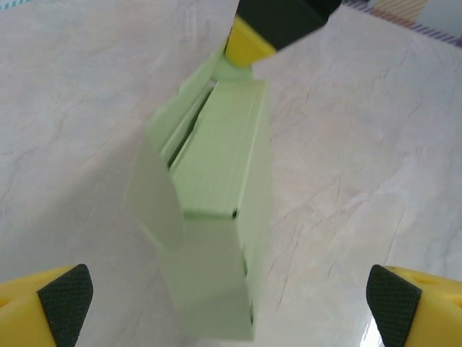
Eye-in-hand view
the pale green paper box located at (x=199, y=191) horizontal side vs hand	Left
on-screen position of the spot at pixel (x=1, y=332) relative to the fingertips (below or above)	Below
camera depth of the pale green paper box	11.9 cm
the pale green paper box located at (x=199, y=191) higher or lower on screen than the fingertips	Higher
